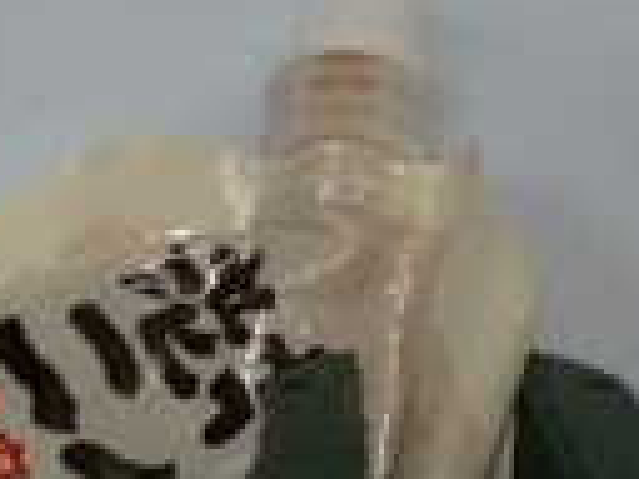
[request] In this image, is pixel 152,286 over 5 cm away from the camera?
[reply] yes
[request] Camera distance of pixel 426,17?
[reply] 16.5 cm
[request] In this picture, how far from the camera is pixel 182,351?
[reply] 9.7 cm
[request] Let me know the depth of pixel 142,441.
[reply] 9.1 cm
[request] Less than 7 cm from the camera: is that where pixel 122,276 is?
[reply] no
